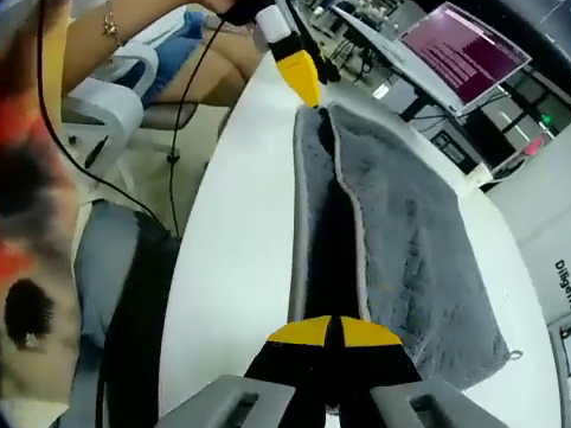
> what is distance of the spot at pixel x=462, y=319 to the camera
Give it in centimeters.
Approximately 21.8 centimetres.
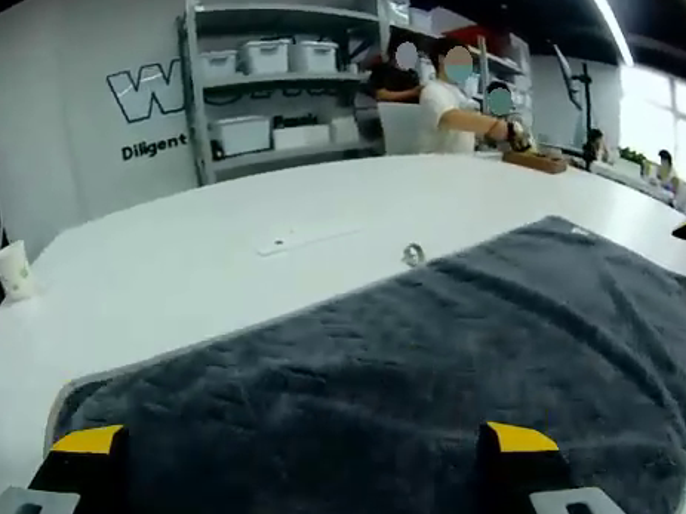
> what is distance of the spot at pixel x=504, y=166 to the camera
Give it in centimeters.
Approximately 105.9 centimetres.
